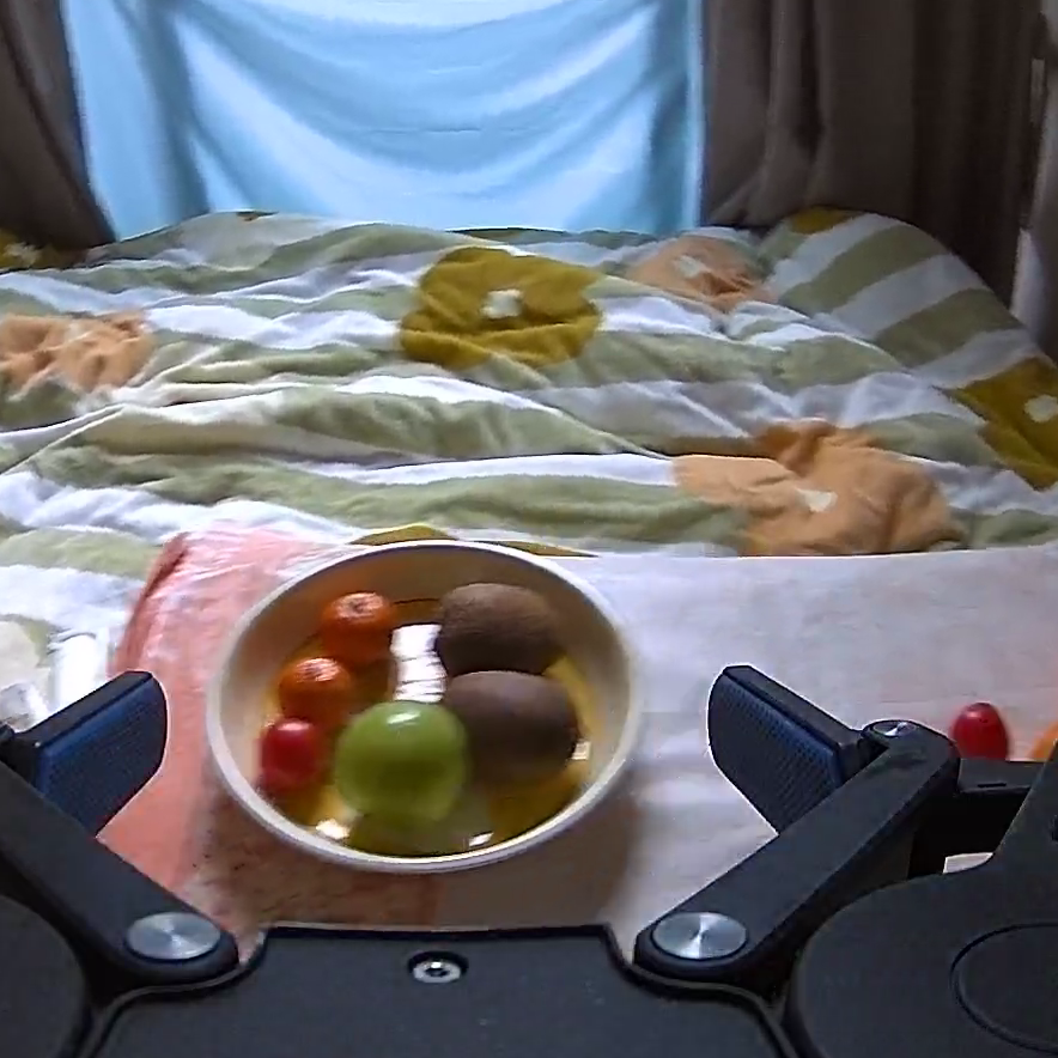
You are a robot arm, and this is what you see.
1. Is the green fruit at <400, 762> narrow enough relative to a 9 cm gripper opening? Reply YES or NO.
YES
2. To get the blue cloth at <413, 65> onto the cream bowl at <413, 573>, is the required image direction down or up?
down
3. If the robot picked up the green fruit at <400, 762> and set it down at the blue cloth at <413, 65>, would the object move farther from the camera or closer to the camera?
farther
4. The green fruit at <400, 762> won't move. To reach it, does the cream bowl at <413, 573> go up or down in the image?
down
